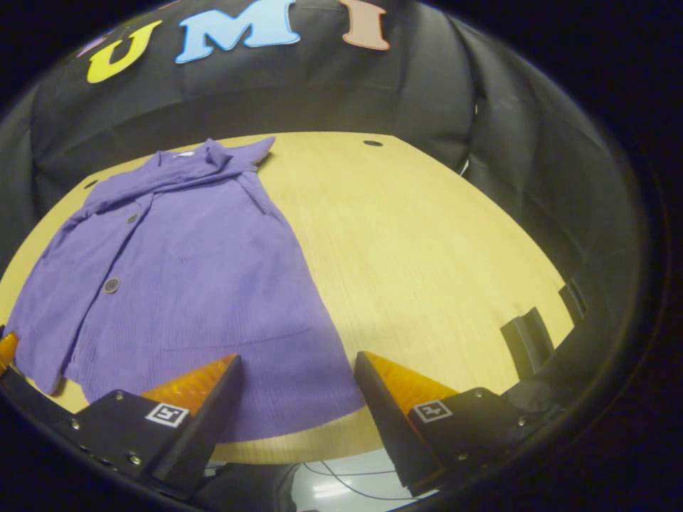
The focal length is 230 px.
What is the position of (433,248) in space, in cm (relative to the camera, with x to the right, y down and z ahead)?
(10.2, -1.0, 23.8)

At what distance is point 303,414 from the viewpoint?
0.10 meters

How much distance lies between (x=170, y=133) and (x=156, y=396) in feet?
2.44

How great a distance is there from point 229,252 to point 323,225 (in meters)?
0.10

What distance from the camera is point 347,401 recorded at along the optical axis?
0.12 meters

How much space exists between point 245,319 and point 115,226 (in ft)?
0.80

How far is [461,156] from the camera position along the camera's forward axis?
24.92 inches

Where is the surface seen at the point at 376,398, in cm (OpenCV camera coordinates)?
(2.3, 8.3, 9.7)

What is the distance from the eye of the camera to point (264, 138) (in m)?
0.53

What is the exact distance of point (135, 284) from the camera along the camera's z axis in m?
0.14

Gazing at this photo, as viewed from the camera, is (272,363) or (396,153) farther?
(396,153)

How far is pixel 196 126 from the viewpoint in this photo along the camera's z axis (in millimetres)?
460

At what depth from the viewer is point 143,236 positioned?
0.18 meters

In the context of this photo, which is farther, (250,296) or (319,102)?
(319,102)

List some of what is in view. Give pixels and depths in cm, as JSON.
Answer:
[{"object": "garment", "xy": [182, 270], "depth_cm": 16.2}, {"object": "table", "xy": [424, 249], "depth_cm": 23.5}]

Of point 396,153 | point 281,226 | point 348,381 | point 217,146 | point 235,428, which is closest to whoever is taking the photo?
point 235,428

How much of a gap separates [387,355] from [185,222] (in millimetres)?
247

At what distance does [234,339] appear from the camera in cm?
13.1
